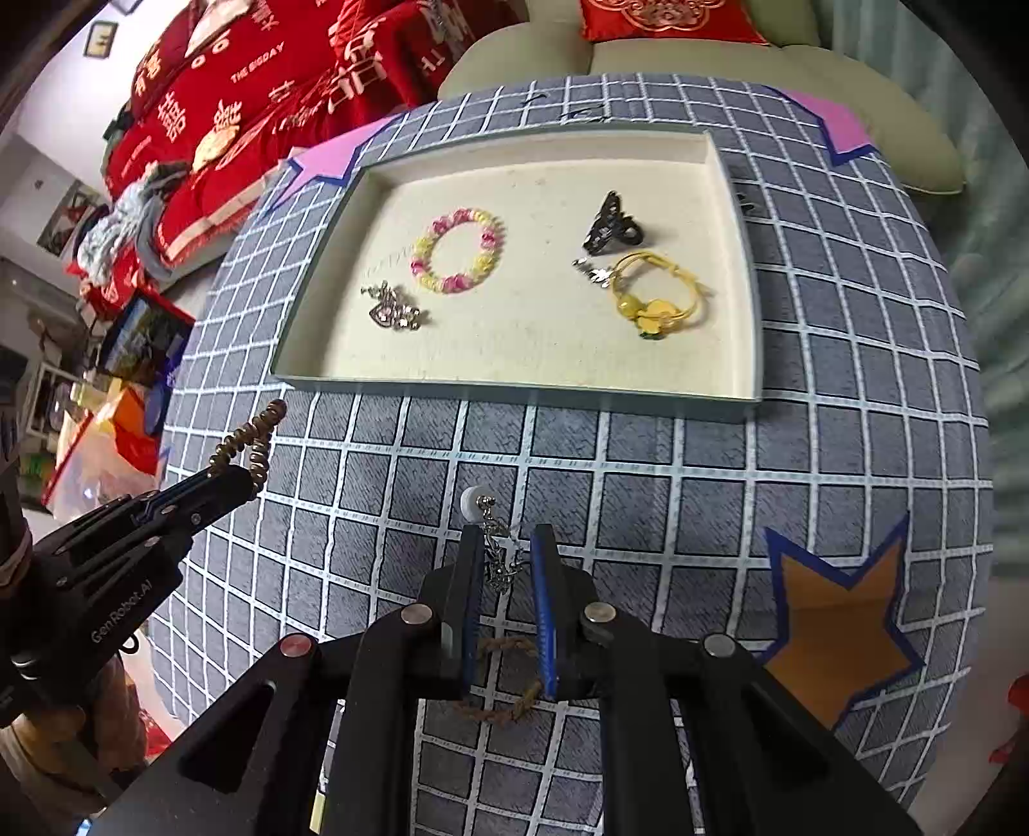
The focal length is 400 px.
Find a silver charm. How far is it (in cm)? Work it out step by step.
Position in the image: (392, 312)
Edge pixels: (375, 324), (403, 294)
Size in the image = √((403 - 375)² + (324 - 294)²) = 41 px
Real size ≈ 2.7 cm
Distance from the camera = focal length · real size / size in the image = 400 · 2.7 / 41 = 26.3 cm
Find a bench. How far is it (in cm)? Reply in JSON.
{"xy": [707, 514], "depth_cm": 17.1}
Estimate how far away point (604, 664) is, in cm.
6.4
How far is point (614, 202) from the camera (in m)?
0.19
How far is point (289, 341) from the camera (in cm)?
24.7
